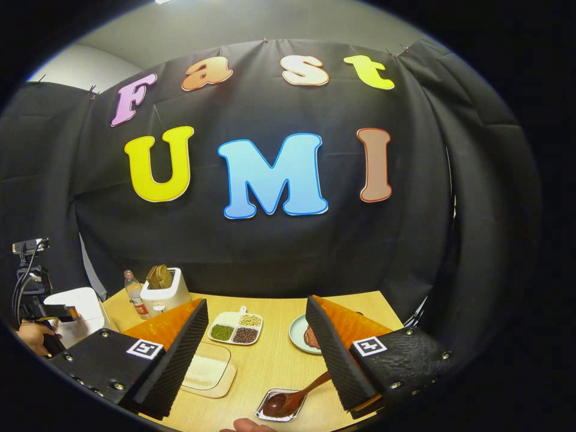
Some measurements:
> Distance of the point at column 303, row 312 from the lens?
about 55.5 cm
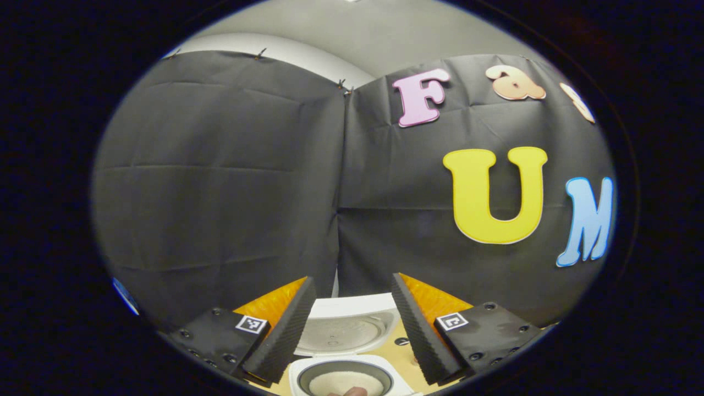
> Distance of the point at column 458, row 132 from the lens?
about 48.7 cm
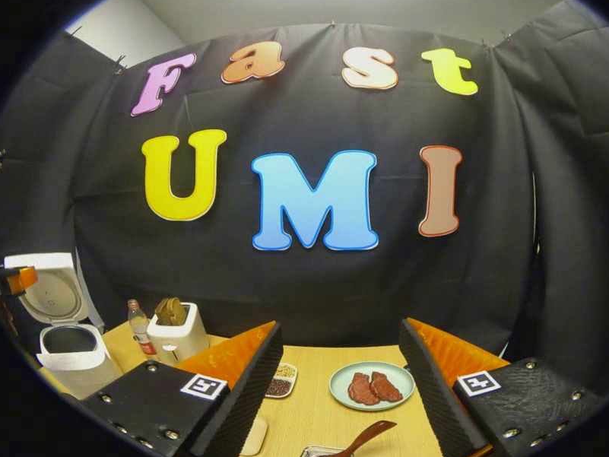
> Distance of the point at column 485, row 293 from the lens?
about 58.7 cm
